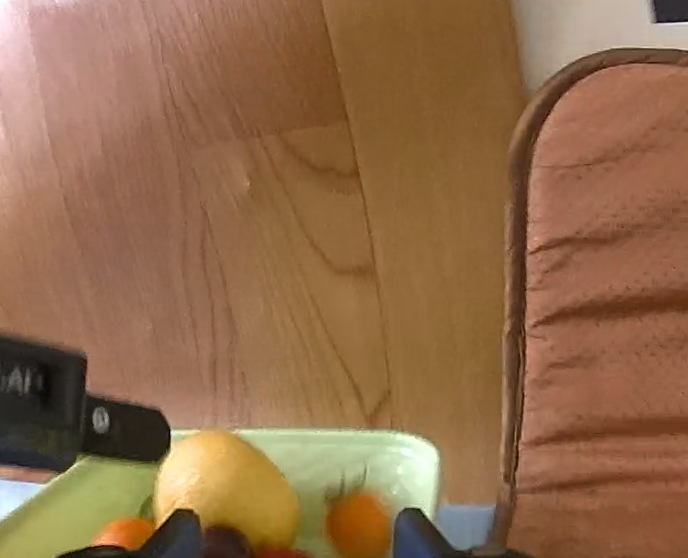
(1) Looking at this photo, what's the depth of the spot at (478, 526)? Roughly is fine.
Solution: 29 cm
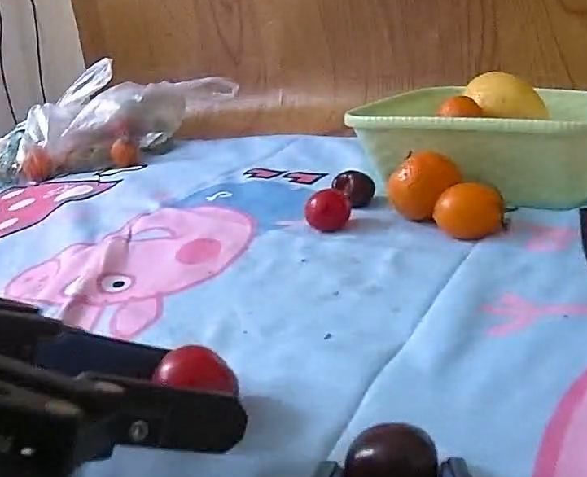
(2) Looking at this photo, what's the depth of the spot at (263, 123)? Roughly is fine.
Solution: 67 cm
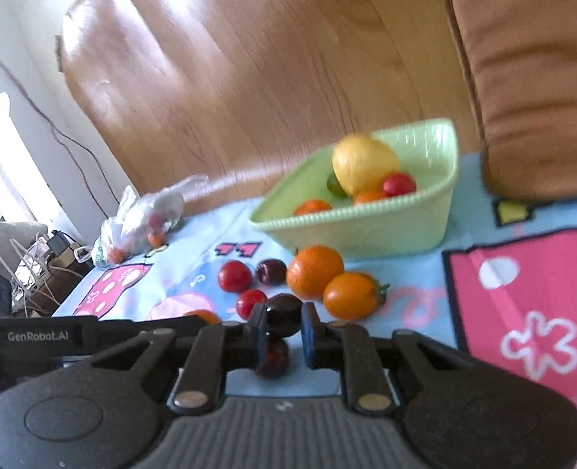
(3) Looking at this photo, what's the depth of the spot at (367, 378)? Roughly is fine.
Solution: 7 cm
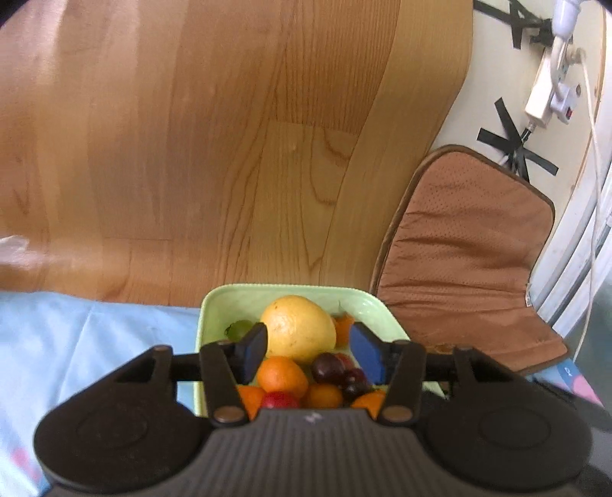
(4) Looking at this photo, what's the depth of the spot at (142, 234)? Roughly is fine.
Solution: 28 cm
